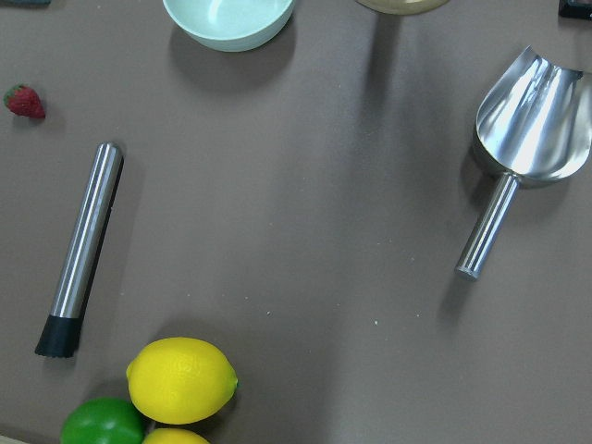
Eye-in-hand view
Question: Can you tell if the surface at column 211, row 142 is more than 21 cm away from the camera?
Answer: yes

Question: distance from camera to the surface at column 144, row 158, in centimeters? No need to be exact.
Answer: 43 cm

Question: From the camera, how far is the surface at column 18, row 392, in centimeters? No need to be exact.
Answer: 40 cm

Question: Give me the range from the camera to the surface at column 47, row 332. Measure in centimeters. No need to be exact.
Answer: 38 cm

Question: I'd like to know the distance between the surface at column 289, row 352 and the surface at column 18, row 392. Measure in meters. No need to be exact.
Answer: 0.26 m

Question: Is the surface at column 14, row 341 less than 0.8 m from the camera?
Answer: yes

